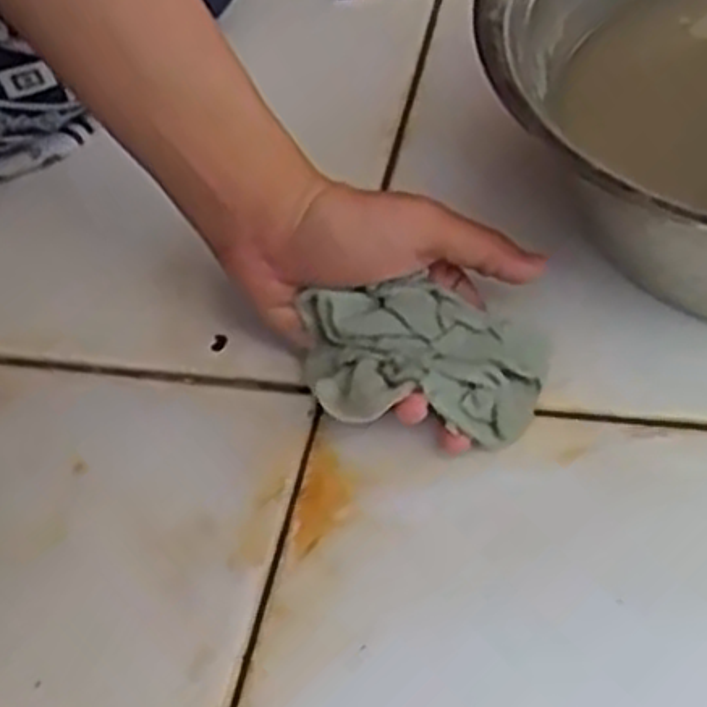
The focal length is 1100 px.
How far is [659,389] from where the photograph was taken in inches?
17.01

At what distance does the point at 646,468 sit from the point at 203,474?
175 millimetres

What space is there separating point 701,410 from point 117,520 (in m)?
0.233

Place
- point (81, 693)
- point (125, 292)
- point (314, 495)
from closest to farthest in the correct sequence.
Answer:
point (81, 693)
point (314, 495)
point (125, 292)

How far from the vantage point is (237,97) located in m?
0.412

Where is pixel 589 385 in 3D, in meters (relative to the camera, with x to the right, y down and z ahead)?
(0.094, 0.013, 0.434)

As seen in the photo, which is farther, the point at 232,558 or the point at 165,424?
the point at 165,424

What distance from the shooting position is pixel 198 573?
0.415 m

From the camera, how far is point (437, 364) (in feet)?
1.368

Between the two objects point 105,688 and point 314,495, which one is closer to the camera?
point 105,688

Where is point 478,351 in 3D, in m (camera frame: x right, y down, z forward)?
(0.048, 0.000, 0.421)

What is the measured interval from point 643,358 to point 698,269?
0.149 feet

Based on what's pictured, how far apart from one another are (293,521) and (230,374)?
0.081 m

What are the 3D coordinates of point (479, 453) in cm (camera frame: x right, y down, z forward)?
(4.8, 3.9, 41.9)

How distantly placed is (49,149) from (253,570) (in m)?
0.263

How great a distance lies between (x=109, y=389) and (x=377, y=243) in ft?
0.451

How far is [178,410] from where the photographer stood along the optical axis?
0.468 metres

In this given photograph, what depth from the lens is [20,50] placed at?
513mm

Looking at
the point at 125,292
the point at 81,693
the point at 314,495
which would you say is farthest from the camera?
the point at 125,292

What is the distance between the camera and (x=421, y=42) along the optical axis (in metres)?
0.631

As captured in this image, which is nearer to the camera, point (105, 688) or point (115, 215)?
point (105, 688)

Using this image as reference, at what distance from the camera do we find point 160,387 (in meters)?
0.476

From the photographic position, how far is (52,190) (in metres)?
0.553
